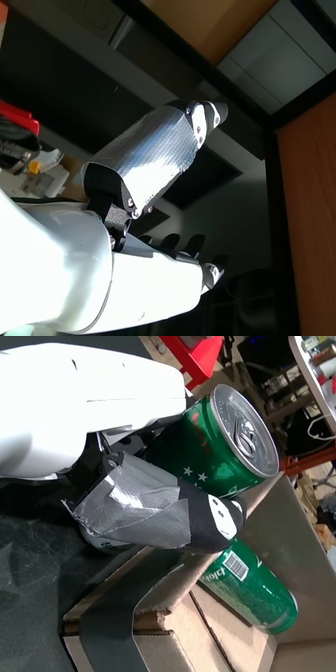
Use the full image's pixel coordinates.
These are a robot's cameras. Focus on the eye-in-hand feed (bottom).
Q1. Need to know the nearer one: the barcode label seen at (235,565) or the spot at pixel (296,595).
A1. barcode label seen at (235,565)

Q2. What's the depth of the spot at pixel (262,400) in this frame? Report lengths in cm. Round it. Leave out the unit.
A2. 290

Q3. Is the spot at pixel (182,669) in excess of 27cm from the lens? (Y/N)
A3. N

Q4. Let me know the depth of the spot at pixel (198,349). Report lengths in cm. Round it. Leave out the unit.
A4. 108

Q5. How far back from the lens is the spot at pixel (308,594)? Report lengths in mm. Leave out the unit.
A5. 296

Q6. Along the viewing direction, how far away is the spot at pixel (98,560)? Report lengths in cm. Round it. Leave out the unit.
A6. 21

